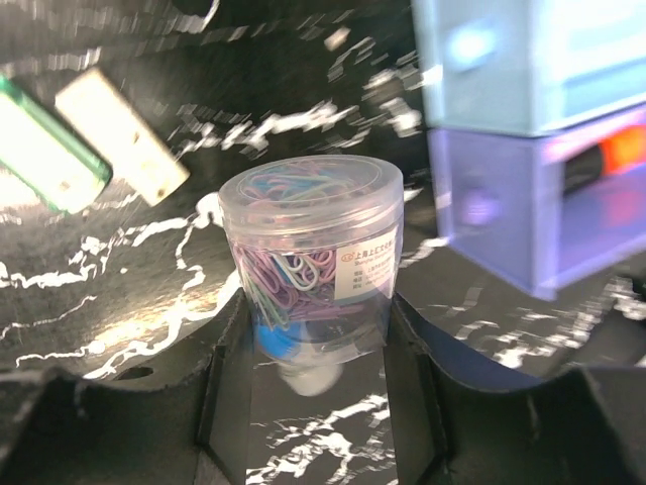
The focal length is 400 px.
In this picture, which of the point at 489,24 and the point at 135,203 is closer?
the point at 489,24

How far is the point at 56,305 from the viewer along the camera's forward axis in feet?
0.609

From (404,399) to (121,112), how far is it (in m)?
0.154

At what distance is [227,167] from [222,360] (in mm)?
127

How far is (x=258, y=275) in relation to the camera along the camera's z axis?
11.2 cm

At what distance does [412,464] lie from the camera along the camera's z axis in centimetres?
9.2

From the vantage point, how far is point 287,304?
114 mm

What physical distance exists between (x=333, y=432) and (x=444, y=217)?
6.39 inches

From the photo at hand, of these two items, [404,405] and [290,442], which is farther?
[290,442]

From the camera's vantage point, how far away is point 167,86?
17.2cm

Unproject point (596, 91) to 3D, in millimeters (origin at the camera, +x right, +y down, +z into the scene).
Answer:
(149, -86, 217)

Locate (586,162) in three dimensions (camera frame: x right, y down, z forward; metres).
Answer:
(0.161, -0.052, 0.242)

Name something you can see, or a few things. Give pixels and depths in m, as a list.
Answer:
- purple bin (565, 216): 0.243 m

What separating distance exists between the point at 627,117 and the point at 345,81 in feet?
0.617

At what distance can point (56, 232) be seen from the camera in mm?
176

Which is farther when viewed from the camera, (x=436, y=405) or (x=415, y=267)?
(x=415, y=267)

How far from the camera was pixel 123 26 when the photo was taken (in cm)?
16.0

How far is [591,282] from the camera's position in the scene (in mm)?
310
